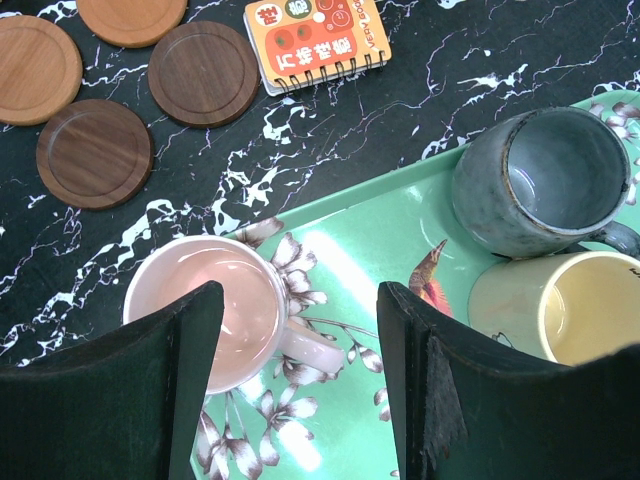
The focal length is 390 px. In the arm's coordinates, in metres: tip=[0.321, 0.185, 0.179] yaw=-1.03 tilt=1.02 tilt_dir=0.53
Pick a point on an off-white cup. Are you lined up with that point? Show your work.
Off-white cup: pixel (565, 309)
Going straight down, the gripper lands at: (302, 293)
Error right in the picture ≈ 0.201 m
Error up in the picture ≈ -0.013 m
Picture right, in the arm's axes = (cos(yaw), sin(yaw)) = (cos(-1.03), sin(-1.03)) = (0.515, -0.857)
Picture up, in the arm's axes = (-sin(yaw), cos(yaw)) = (0.857, 0.515)
Move = error right × picture right + error up × picture up = 0.201 × (0.515, -0.857) + (-0.013) × (0.857, 0.515) = (0.092, -0.179) m
Goal = tip + move = (0.321, 0.185) + (0.092, -0.179) = (0.413, 0.006) m
Length of the move = √(0.092² + (-0.179)²) = 0.201 m
Lined up (within 0.02 m)? 0.201 ≥ 0.02, so no
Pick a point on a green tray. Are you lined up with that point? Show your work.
Green tray: pixel (298, 422)
Going straight down, the gripper lands at: (302, 293)
Error right in the picture ≈ -0.002 m
Error up in the picture ≈ -0.097 m
Picture right, in the arm's axes = (cos(yaw), sin(yaw)) = (cos(-1.03), sin(-1.03)) = (0.515, -0.857)
Picture up, in the arm's axes = (-sin(yaw), cos(yaw)) = (0.857, 0.515)
Move = error right × picture right + error up × picture up = -0.002 × (0.515, -0.857) + (-0.097) × (0.857, 0.515) = (-0.084, -0.048) m
Goal = tip + move = (0.321, 0.185) + (-0.084, -0.048) = (0.237, 0.137) m
Length of the move = √((-0.084)² + (-0.048)²) = 0.097 m
Lined up (within 0.02 m)? 0.097 ≥ 0.02, so no
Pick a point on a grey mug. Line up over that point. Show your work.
Grey mug: pixel (541, 180)
Going straight down, the gripper lands at: (302, 293)
Error right in the picture ≈ 0.184 m
Error up in the picture ≈ 0.085 m
Picture right, in the arm's axes = (cos(yaw), sin(yaw)) = (cos(-1.03), sin(-1.03)) = (0.515, -0.857)
Picture up, in the arm's axes = (-sin(yaw), cos(yaw)) = (0.857, 0.515)
Move = error right × picture right + error up × picture up = 0.184 × (0.515, -0.857) + 0.085 × (0.857, 0.515) = (0.168, -0.114) m
Goal = tip + move = (0.321, 0.185) + (0.168, -0.114) = (0.489, 0.071) m
Length of the move = √(0.168² + (-0.114)²) = 0.203 m
Lined up before the move (within 0.02 m)? 0.203 ≥ 0.02, so no
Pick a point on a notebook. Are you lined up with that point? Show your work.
Notebook: pixel (307, 42)
Going straight down, the gripper lands at: (302, 293)
Error right in the picture ≈ 0.004 m
Error up in the picture ≈ 0.201 m
Picture right, in the arm's axes = (cos(yaw), sin(yaw)) = (cos(-1.03), sin(-1.03)) = (0.515, -0.857)
Picture up, in the arm's axes = (-sin(yaw), cos(yaw)) = (0.857, 0.515)
Move = error right × picture right + error up × picture up = 0.004 × (0.515, -0.857) + 0.201 × (0.857, 0.515) = (0.174, 0.100) m
Goal = tip + move = (0.321, 0.185) + (0.174, 0.100) = (0.495, 0.285) m
Length of the move = √(0.174² + 0.100²) = 0.201 m
Lined up (within 0.02 m)? 0.201 ≥ 0.02, so no
